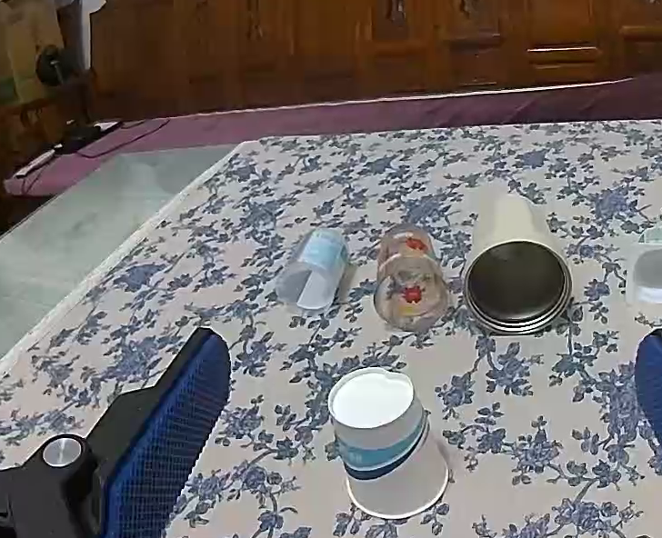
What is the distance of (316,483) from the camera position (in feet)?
1.27

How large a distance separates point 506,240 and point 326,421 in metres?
0.20

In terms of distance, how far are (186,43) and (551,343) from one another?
5.854 feet

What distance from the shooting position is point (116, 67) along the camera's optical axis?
2014mm

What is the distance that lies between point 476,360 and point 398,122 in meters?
0.99

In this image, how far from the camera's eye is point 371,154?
0.89 meters

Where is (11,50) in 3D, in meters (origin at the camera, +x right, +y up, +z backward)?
(-1.274, 0.765, -1.789)

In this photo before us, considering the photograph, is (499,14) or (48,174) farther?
(48,174)

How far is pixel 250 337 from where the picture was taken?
1.813 ft

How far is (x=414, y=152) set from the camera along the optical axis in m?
0.86

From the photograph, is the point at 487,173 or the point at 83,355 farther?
the point at 487,173

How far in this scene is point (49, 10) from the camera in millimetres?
1923

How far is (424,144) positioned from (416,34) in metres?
0.78

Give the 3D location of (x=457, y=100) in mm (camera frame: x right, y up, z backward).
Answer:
(326, 439, -1386)

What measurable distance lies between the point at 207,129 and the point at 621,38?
123.3cm

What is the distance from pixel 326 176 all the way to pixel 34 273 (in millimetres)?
499

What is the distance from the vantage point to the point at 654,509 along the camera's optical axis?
289mm

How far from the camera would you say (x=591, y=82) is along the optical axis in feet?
4.29

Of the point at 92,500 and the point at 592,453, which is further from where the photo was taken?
the point at 592,453

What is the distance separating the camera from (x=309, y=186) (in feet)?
2.75

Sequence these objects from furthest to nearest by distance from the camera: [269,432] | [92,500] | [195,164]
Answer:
[195,164]
[269,432]
[92,500]

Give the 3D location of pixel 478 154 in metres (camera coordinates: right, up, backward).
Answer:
(0.221, 0.172, -0.809)

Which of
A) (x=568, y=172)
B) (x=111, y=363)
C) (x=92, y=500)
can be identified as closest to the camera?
(x=92, y=500)
